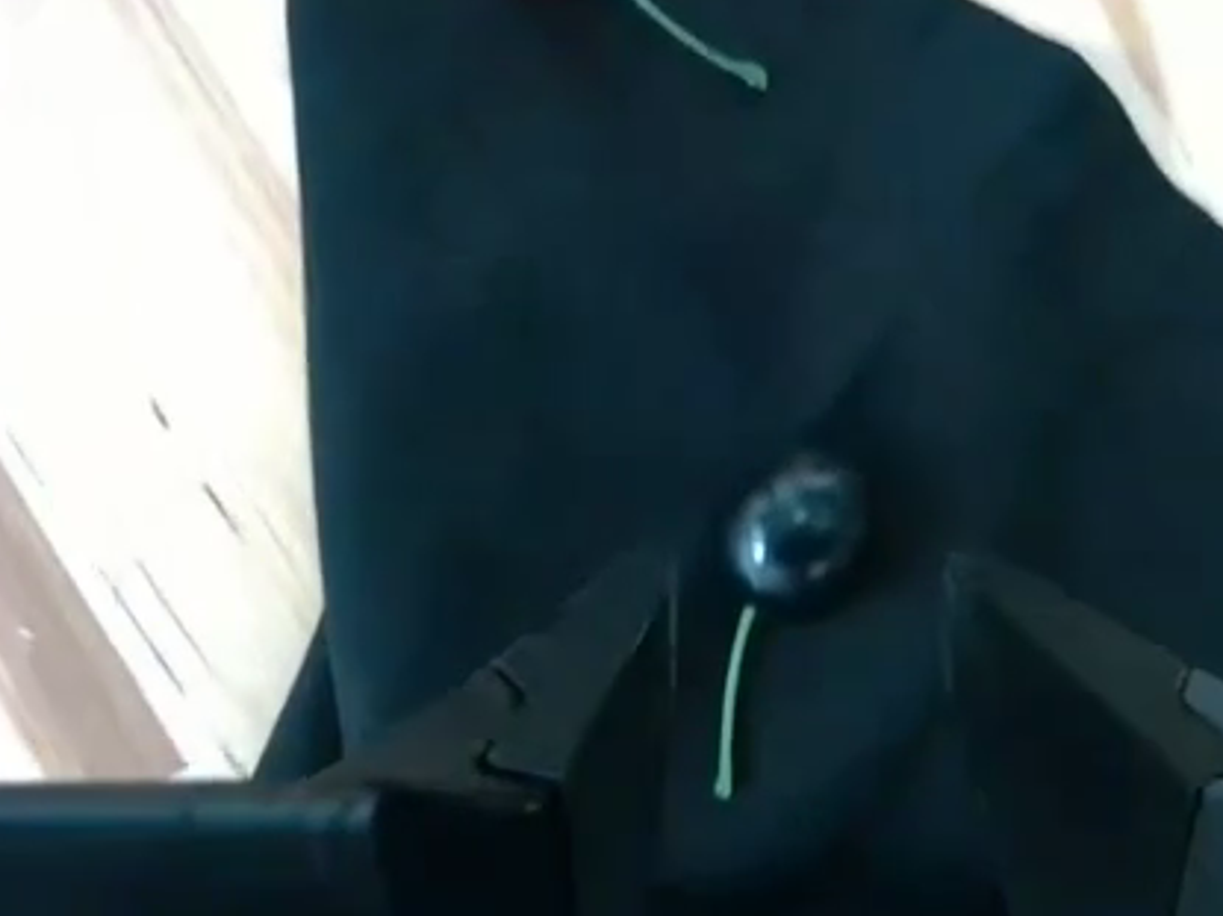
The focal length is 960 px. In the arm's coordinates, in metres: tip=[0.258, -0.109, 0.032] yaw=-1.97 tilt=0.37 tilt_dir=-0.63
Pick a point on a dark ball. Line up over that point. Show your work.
Dark ball: at (800, 522)
Going straight down, the gripper lands at: (793, 568)
Gap right in the image ≈ 0.001 m
Gap up in the image ≈ 0.007 m
Image right, in the arm's axes = (cos(yaw), sin(yaw)) = (cos(-1.97), sin(-1.97)) = (-0.389, -0.921)
Image up, in the arm's axes = (-sin(yaw), cos(yaw)) = (0.921, -0.389)
Move = gap right · image right + gap up · image up = 0.001 · (-0.389, -0.921) + 0.007 · (0.921, -0.389) = (0.006, -0.004) m
New position = tip + move = (0.258, -0.109) + (0.006, -0.004) = (0.264, -0.113) m
Distance to move = √(0.006² + (-0.004)²) = 0.007 m
Lined up before moving (within 0.02 m)? 0.007 < 0.02, so yes
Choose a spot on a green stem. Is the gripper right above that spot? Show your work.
Green stem: at (747, 69)
Going straight down, the gripper lands at: (793, 568)
Gap right in the image ≈ -0.005 m
Gap up in the image ≈ 0.076 m
Image right, in the arm's axes = (cos(yaw), sin(yaw)) = (cos(-1.97), sin(-1.97)) = (-0.389, -0.921)
Image up, in the arm's axes = (-sin(yaw), cos(yaw)) = (0.921, -0.389)
Move = gap right · image right + gap up · image up = -0.005 · (-0.389, -0.921) + 0.076 · (0.921, -0.389) = (0.072, -0.025) m
New position = tip + move = (0.258, -0.109) + (0.072, -0.025) = (0.330, -0.134) m
Distance to move = √(0.072² + (-0.025)²) = 0.076 m
Lined up (within 0.02 m)? 0.076 ≥ 0.02, so no
